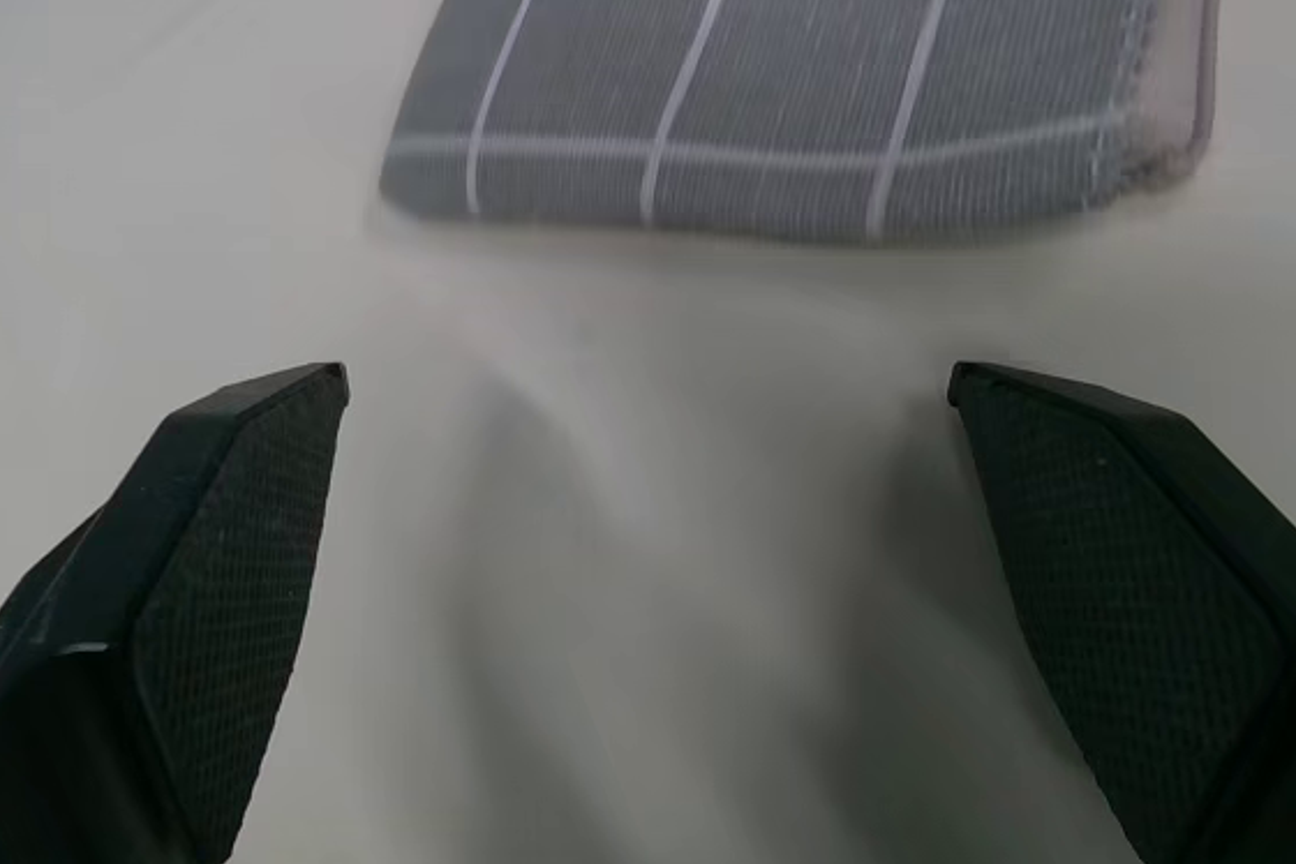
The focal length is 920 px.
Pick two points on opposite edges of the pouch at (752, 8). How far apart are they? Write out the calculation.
Physical size: about 12.1 cm
Endpoints: (440, 8), (1216, 8)
Size in the image = 1216 - 440 = 776 px
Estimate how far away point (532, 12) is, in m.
0.155
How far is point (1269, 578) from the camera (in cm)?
5.9
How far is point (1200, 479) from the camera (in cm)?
6.8
